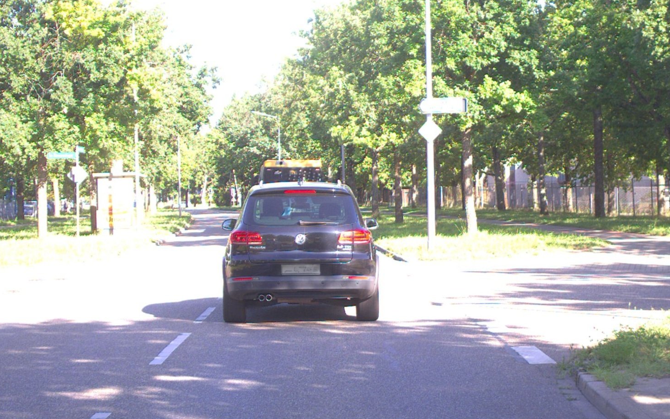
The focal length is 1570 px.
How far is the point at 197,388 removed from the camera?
12.4 m

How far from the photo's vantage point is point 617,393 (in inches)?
454

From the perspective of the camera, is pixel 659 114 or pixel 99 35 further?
pixel 659 114

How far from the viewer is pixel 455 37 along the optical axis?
139 ft

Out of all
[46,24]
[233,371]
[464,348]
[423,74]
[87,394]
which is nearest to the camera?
[87,394]

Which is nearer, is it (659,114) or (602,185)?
(659,114)

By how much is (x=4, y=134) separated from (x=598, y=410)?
37.7m

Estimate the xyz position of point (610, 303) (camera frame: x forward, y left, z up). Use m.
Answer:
(21.07, -3.72, -1.25)

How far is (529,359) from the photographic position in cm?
1440

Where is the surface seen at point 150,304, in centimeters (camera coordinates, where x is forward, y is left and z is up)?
(2261, 265, -136)

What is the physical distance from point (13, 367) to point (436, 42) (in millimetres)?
28946

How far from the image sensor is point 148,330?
18005 mm

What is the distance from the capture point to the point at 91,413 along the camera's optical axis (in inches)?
436

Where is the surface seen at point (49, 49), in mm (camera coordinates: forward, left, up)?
(47972, 8702, 4858)

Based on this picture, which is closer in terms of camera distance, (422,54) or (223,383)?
(223,383)

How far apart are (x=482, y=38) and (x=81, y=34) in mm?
14347

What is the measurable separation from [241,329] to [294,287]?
0.90m

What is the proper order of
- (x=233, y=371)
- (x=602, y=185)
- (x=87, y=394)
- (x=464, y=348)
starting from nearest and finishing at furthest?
1. (x=87, y=394)
2. (x=233, y=371)
3. (x=464, y=348)
4. (x=602, y=185)

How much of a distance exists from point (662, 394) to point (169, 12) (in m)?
39.9

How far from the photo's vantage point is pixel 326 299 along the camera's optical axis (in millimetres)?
17310

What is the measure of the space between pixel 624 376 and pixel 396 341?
421cm

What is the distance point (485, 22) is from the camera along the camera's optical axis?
4122 cm

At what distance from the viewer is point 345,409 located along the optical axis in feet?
36.9
